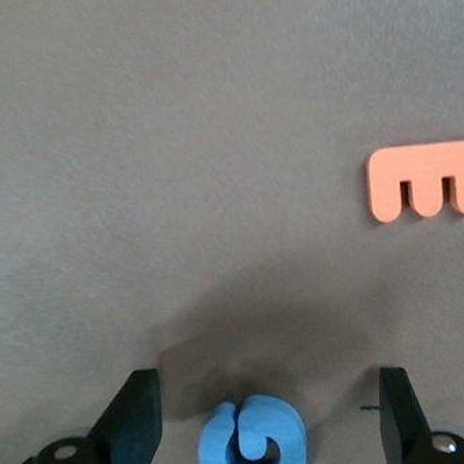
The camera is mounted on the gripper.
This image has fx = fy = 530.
**from the fingertips, is the curled blue letter near (253, 453) under 3.9 cm away**
yes

**How far do the fingertips need to slide left or right to match up with the orange letter near (426, 179)? I need it in centimetres. Roughly is fine.**
Roughly 4 cm right for the orange letter near (426, 179).

**What is the depth value of the orange letter near (426, 179)? I need it in centimetres. Roughly is fine.**
It's roughly 14 cm from the lens.

